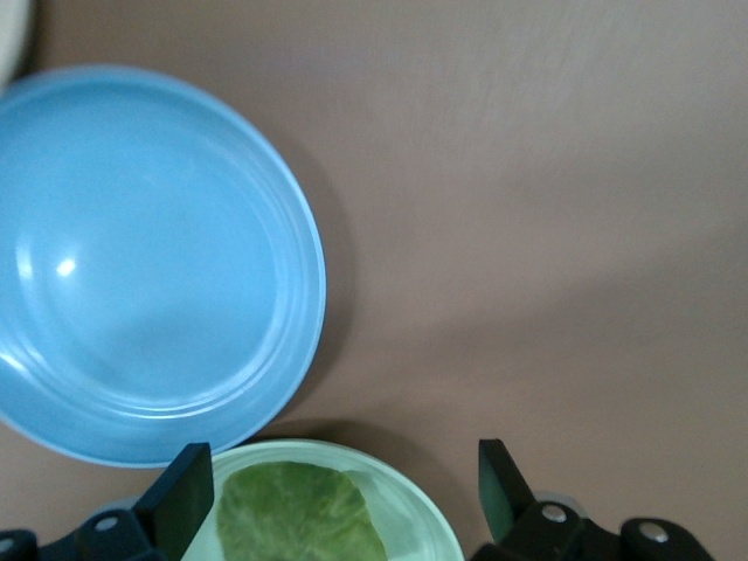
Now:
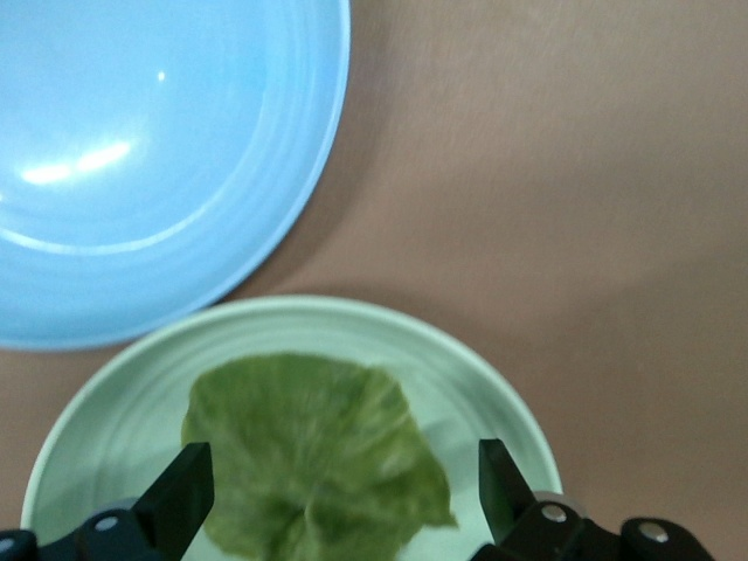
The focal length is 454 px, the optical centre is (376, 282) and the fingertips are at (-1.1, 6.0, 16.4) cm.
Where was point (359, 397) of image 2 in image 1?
[333, 494]
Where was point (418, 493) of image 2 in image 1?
out of view
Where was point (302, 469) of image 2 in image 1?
[295, 543]
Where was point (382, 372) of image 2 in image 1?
[349, 477]
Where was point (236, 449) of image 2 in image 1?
[252, 527]
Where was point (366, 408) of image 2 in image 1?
[337, 502]
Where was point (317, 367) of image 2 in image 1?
[306, 473]
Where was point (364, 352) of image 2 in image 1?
[338, 463]
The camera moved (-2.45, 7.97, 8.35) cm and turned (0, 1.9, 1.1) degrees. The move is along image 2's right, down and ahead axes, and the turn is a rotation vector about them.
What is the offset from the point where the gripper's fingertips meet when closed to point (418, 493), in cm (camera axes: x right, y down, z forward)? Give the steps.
Same point in image 1: out of view, so can't triangulate
Estimated depth ≈ 16.4 cm
Right of the camera = (x − centre x) × depth / focal length = (418 − 376) × 16.4 / 454 = 1.5 cm
Down from the camera = (y − centre y) × depth / focal length = (493 − 282) × 16.4 / 454 = 7.6 cm
Offset = (right, down, depth) − fingertips = (1.5, 7.6, 16.4) − (-1.1, 6.0, 16.4) = (2.6, 1.6, 0.0) cm
Between the fingers? maybe
